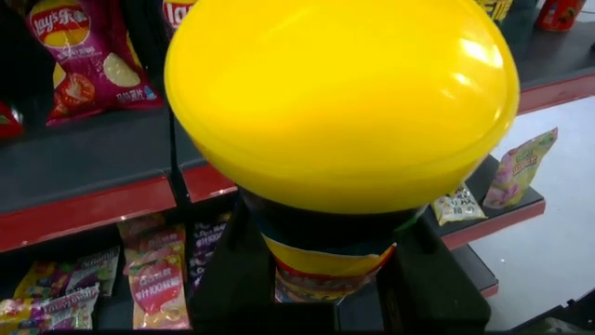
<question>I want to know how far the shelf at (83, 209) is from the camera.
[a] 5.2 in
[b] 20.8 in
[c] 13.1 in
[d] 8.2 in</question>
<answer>[c]</answer>
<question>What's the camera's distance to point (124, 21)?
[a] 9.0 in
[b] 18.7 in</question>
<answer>[b]</answer>
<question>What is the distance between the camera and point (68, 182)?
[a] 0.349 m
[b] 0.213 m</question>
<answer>[a]</answer>
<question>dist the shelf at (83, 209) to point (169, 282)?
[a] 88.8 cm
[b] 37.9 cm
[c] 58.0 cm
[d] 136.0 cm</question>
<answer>[b]</answer>
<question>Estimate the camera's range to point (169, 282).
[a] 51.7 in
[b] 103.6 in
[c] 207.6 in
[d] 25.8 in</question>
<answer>[d]</answer>
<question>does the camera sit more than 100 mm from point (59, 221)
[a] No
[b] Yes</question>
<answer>[b]</answer>
